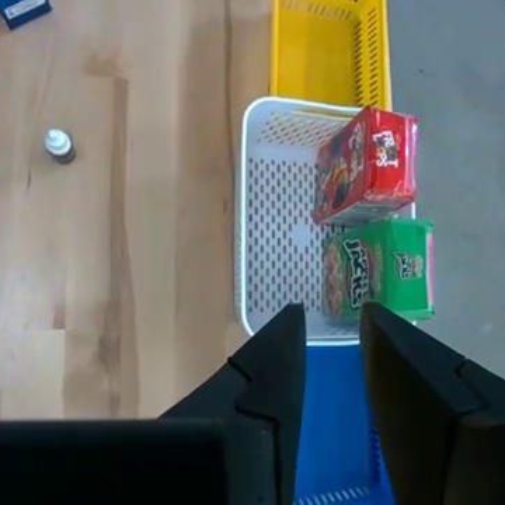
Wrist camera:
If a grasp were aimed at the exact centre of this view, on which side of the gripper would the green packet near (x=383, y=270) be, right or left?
right
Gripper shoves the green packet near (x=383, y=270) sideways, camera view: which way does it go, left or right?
right
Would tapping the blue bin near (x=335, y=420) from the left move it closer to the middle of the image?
no
